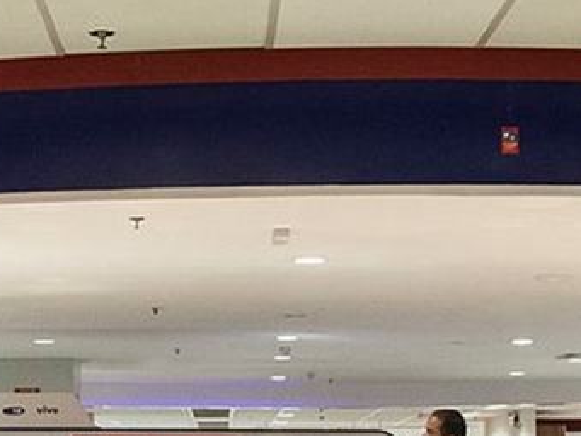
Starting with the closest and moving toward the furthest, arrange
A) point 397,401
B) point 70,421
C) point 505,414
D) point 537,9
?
point 537,9 < point 70,421 < point 397,401 < point 505,414

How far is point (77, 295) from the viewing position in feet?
44.6

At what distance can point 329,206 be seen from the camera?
873 centimetres

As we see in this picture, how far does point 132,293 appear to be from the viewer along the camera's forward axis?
44.1 ft

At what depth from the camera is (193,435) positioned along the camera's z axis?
12492 mm

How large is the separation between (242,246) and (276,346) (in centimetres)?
897

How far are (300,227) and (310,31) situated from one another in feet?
8.14

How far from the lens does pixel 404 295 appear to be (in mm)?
13505

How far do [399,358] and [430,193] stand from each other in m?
13.7

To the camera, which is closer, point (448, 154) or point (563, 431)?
point (448, 154)

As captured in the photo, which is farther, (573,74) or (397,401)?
(397,401)

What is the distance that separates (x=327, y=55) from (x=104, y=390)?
20.6m

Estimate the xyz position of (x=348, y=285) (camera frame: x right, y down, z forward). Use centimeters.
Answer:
(35, 41, 1272)

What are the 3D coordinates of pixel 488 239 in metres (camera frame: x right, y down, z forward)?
(0.95, 0.10, 10.01)

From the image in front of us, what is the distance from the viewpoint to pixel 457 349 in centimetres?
1987

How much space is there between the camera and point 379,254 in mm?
10805

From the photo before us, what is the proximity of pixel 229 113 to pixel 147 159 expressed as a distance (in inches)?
15.3

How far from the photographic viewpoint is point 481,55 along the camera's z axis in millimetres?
7673

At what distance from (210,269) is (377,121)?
4.04 m

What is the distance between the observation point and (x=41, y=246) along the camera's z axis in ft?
34.2

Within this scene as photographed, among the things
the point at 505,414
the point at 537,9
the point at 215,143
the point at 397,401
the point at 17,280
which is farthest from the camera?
the point at 505,414

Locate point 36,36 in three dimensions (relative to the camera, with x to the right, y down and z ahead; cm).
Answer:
(-87, -62, 719)
